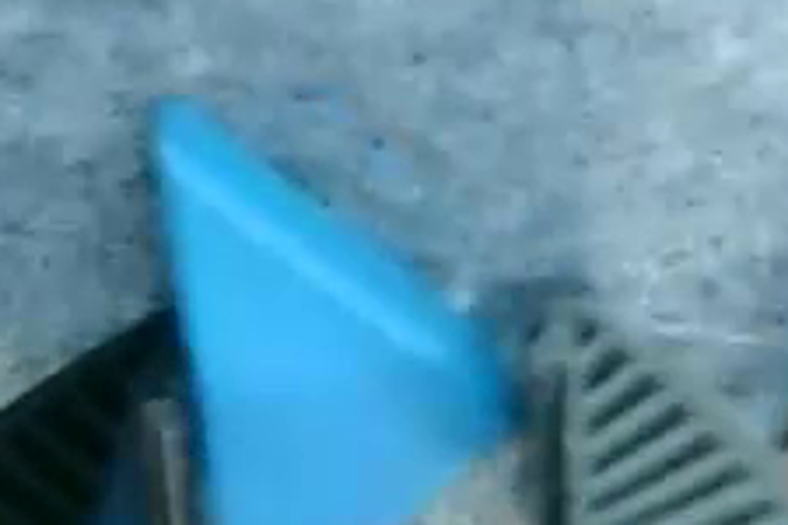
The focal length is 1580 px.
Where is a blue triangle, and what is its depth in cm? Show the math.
Position in the image: (295, 362)
Edges: (191, 378), (492, 333)
Span in pixels = √((492 − 191)² + (378 − 333)²) = 304 px
Physical span ≈ 2.4 cm
Distance from the camera = focal length × physical span / span in pixels = 1580 × 2.4 / 304 = 12.5 cm
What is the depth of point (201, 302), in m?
0.117
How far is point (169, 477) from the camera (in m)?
0.119
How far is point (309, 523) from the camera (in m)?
0.127
